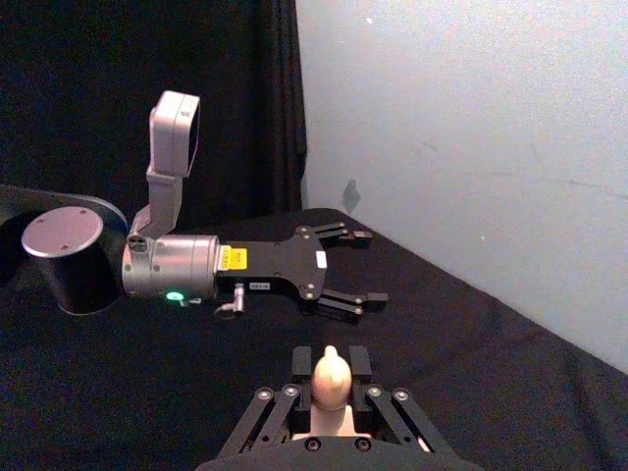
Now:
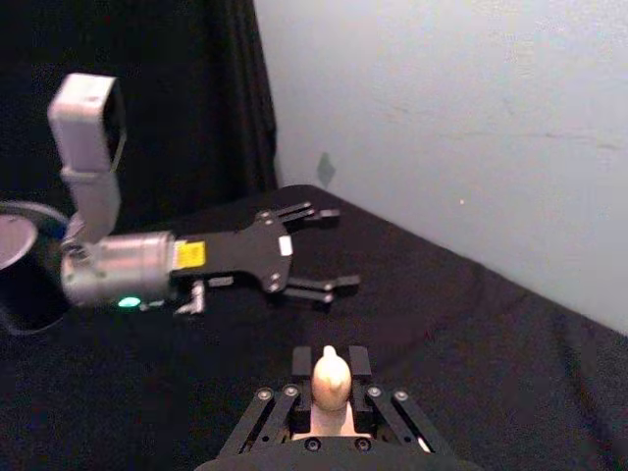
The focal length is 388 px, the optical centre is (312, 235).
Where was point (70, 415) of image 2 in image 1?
[102, 397]
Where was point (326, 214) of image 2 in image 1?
[359, 235]
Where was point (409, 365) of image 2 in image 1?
[424, 385]
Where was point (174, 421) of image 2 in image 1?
[199, 413]
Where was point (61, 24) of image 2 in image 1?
[123, 41]
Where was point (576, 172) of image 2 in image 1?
[595, 217]
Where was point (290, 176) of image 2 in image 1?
[316, 199]
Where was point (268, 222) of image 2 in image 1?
[306, 236]
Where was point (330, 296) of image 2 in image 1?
[360, 309]
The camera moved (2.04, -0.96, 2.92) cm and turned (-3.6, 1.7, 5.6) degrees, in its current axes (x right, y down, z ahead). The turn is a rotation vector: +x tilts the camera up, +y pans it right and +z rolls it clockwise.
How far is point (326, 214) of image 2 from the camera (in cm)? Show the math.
Match in image 1: (359, 235)
Lens distortion: small
Without the rotation = (359, 235) rotated by (3.6, -1.7, -5.6) degrees = (346, 207)
Parallax in x = 346 − 326 = 20 px
Pixels from centre = 346 − 312 = 34 px
Depth = (focal length × move right − pixels from centre × move ahead) / parallax = (388 × 2.04 − 34 × 2.92) / 20 = (791.52 − 99.28) / 20 = 692.24 / 20 = 34.6 cm
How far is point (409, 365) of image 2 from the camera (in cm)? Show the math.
Match in image 1: (424, 385)
Lens distortion: small
Without the rotation = (424, 385) rotated by (3.6, -1.7, -5.6) degrees = (422, 346)
Parallax in y = 346 − 365 = -19 px
Pixels from centre = 346 − 235 = 111 px
Depth = (focal length × move down − pixels from centre × move ahead) / parallax = (388 × (-0.96) − 111 × 2.92) / (-19) = (-372.48 − 324.12) / (-19) = -696.6 / (-19) = 36.7 cm
